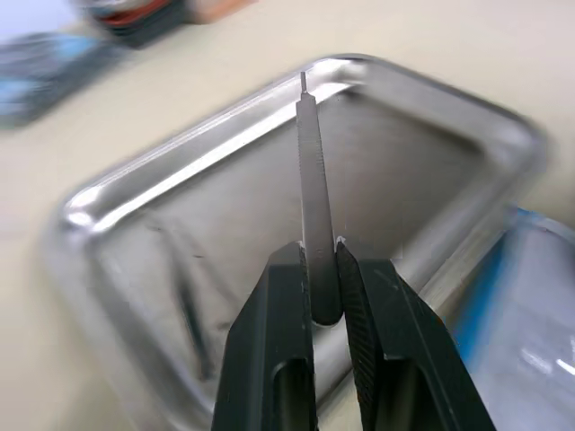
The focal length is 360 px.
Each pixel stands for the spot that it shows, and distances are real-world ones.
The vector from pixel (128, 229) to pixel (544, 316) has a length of 0.233 m.
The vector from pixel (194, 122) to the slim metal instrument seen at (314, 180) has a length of 0.222 m.
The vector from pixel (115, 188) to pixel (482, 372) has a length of 0.252 m.
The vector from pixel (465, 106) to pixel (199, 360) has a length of 0.255 m.
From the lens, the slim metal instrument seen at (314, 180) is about 0.118 m away.
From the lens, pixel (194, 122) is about 0.309 m away.
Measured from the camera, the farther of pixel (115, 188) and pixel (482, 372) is pixel (115, 188).
